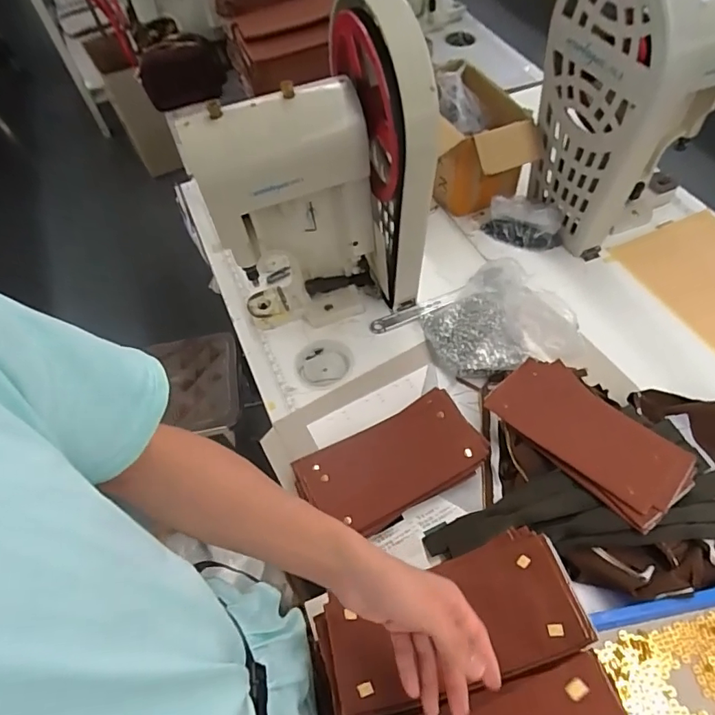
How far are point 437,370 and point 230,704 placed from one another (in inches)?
23.62

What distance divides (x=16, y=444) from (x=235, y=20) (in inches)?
47.81

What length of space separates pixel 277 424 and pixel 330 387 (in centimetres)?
11.2

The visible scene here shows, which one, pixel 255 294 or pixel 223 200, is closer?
pixel 223 200

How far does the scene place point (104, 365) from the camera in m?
0.347

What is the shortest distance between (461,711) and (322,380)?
0.572 meters

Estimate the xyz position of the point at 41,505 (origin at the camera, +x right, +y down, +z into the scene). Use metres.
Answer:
(-0.154, 0.074, 0.246)

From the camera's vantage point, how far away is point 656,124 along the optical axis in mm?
765

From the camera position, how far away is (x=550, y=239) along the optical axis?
993 millimetres

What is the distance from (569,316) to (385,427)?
0.328m

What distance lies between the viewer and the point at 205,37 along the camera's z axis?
4.454 ft

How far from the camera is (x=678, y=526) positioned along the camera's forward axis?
614 mm

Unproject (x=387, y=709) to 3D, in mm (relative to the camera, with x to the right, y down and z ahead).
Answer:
(30, 342, 458)

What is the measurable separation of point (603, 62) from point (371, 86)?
362 millimetres

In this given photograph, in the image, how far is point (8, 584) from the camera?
0.214 m

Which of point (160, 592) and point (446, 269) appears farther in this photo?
point (446, 269)

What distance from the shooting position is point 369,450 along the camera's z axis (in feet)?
2.438

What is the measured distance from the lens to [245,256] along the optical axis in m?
0.787

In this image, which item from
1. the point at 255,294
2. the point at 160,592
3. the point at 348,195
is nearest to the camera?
the point at 160,592

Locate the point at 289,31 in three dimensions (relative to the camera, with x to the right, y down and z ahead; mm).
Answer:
(-146, -707, 1143)

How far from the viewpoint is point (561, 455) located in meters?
0.672

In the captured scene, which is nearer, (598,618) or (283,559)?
(283,559)

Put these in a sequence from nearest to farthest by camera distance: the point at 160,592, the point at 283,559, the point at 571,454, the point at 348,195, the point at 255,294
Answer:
the point at 160,592
the point at 283,559
the point at 571,454
the point at 348,195
the point at 255,294
